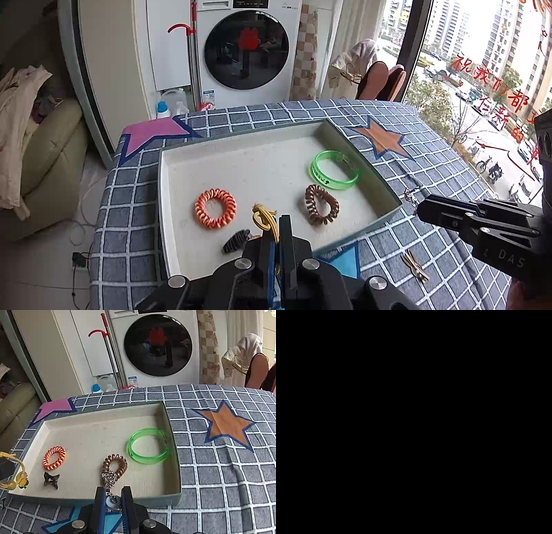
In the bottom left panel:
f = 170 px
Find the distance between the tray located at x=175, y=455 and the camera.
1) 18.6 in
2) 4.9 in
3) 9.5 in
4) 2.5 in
3
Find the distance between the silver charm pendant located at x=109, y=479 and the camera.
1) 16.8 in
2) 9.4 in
2
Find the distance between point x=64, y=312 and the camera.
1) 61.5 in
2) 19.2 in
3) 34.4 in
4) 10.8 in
3
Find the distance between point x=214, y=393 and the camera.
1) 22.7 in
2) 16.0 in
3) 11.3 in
2
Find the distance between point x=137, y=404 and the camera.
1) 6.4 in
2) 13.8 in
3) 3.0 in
2
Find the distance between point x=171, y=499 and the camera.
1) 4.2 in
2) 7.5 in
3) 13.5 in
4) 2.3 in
2
